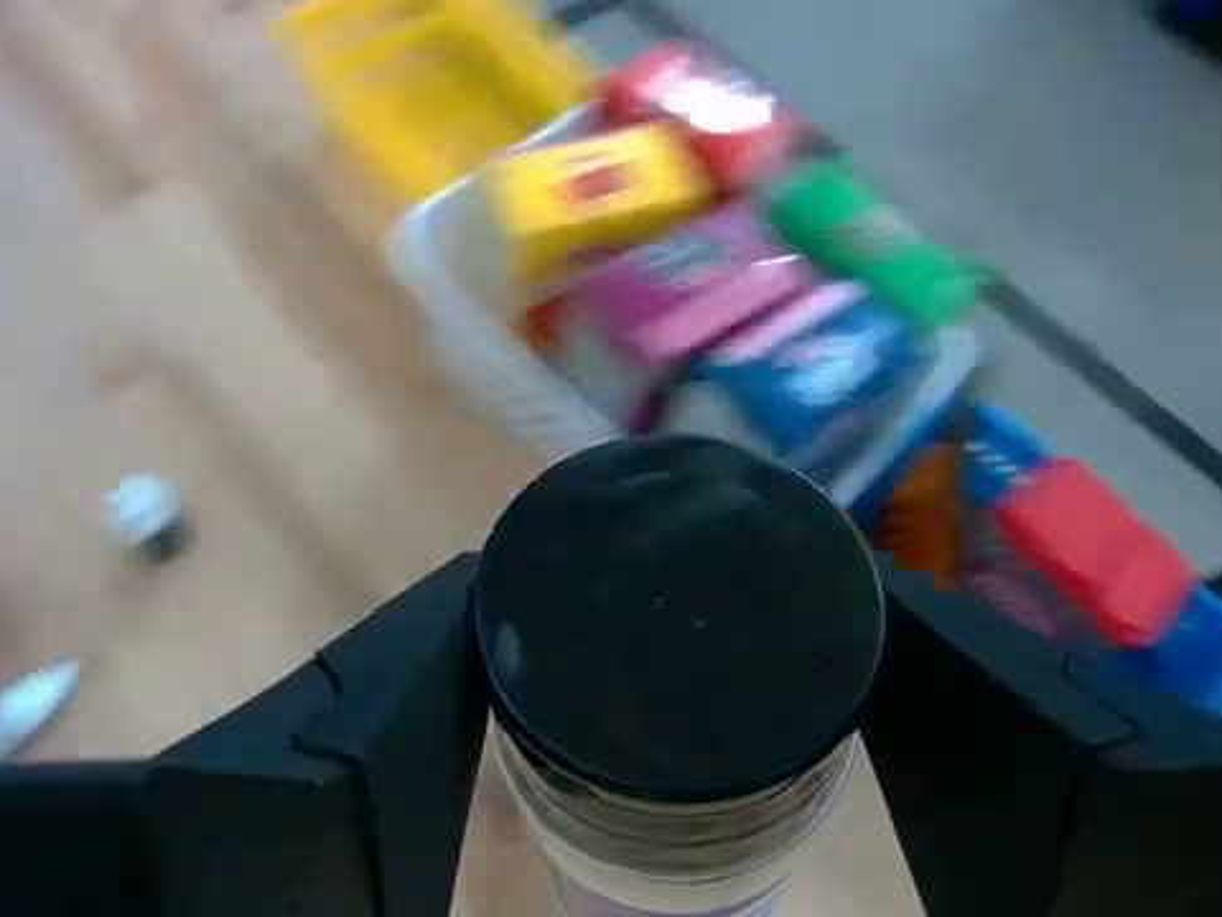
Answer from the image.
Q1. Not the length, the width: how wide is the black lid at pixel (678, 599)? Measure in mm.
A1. Roughly 42 mm

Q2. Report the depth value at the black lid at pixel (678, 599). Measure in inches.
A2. Roughly 3.5 in

